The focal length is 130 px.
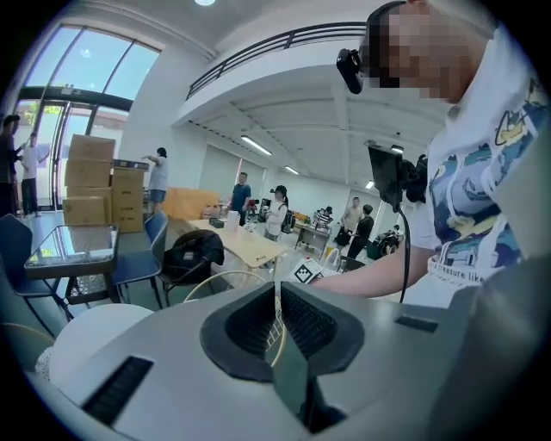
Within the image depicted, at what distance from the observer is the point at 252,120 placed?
2.297 m

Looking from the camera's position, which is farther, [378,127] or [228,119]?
[228,119]

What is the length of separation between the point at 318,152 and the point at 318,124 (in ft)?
4.142

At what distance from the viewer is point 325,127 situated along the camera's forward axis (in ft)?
6.404

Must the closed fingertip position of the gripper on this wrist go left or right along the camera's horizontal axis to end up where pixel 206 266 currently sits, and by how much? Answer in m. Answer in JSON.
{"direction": "left", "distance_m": 0.501}

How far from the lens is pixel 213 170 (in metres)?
3.768

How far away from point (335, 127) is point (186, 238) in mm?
2696

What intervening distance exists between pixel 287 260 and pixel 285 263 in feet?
0.617

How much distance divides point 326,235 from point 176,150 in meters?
4.635

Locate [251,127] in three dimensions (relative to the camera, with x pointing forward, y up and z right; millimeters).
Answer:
(2422, 1973, -548)

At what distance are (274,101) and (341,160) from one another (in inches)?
94.03

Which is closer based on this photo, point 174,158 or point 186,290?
point 186,290

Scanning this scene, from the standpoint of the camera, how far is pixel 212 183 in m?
3.892

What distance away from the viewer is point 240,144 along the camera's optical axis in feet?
13.189

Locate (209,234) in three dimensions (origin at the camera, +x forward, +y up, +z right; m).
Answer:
(1.043, -0.139, -0.586)

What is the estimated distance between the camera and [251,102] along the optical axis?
5.637 ft

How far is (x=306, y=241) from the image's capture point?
3.822 meters

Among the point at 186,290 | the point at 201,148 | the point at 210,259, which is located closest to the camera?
the point at 210,259

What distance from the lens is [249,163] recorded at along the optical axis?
4840 millimetres

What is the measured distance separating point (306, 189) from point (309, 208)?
733mm

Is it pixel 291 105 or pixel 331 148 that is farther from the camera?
pixel 331 148

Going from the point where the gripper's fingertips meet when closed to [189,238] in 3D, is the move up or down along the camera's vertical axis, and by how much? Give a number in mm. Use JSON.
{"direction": "down", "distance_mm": 124}

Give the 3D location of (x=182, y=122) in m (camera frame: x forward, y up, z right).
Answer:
(2.137, 2.177, -2.156)

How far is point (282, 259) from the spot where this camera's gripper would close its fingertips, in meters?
2.879

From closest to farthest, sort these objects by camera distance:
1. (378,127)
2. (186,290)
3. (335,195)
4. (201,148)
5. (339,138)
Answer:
(186,290), (378,127), (339,138), (201,148), (335,195)

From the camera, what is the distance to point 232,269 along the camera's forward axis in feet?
6.735

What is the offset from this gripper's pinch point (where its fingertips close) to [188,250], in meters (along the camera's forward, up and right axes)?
(0.851, -0.215, -0.758)
